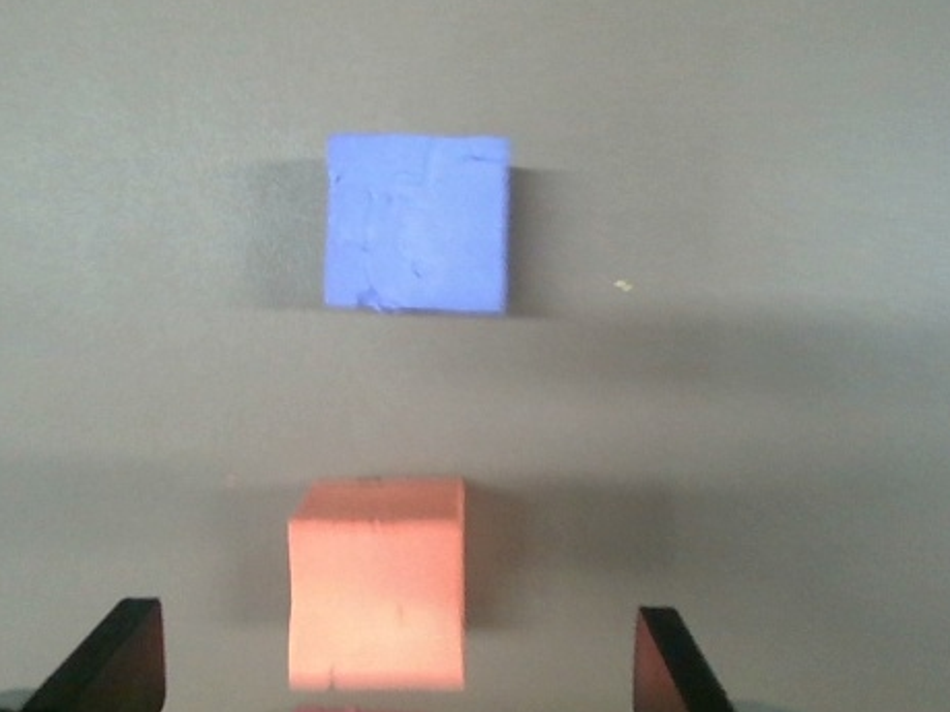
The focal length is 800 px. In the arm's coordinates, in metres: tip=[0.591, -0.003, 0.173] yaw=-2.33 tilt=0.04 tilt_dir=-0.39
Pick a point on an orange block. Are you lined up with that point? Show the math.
Orange block: at (372, 543)
Spot straight below the gripper: (432, 471)
Gap right in the picture ≈ -0.019 m
Gap up in the picture ≈ -0.014 m
Picture right, in the arm's axes = (cos(yaw), sin(yaw)) = (cos(-2.33), sin(-2.33)) = (-0.688, -0.725)
Picture up, in the arm's axes = (-sin(yaw), cos(yaw)) = (0.725, -0.688)
Move = gap right × picture right + gap up × picture up = -0.019 × (-0.688, -0.725) + (-0.014) × (0.725, -0.688) = (0.003, 0.023) m
Target = tip + move = (0.591, -0.003) + (0.003, 0.023) = (0.594, 0.020) m
Distance to move = √(0.003² + 0.023²) = 0.023 m
Lined up (within 0.02 m)? 0.023 ≥ 0.02, so no
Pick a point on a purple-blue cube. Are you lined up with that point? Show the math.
Purple-blue cube: at (418, 203)
Spot straight below the gripper: (432, 471)
Gap right in the picture ≈ 0.000 m
Gap up in the picture ≈ 0.105 m
Picture right, in the arm's axes = (cos(yaw), sin(yaw)) = (cos(-2.33), sin(-2.33)) = (-0.688, -0.725)
Picture up, in the arm's axes = (-sin(yaw), cos(yaw)) = (0.725, -0.688)
Move = gap right × picture right + gap up × picture up = 0.000 × (-0.688, -0.725) + 0.105 × (0.725, -0.688) = (0.076, -0.072) m
Target = tip + move = (0.591, -0.003) + (0.076, -0.072) = (0.667, -0.075) m
Distance to move = √(0.076² + (-0.072)²) = 0.105 m
Lined up (within 0.02 m)? 0.105 ≥ 0.02, so no
